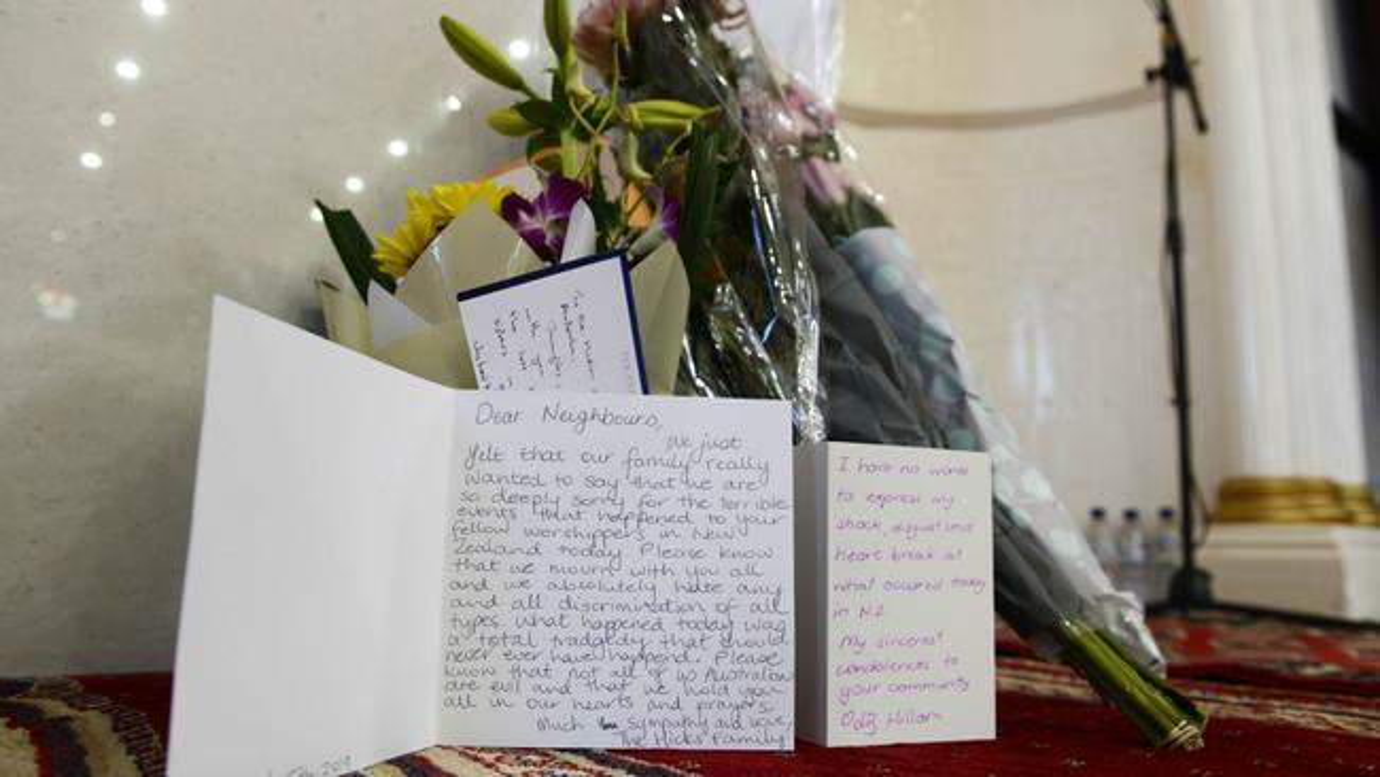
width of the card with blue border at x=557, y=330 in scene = 8.1 cm.
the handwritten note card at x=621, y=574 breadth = 15.8 cm.
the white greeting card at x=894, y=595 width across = 9.3 cm.
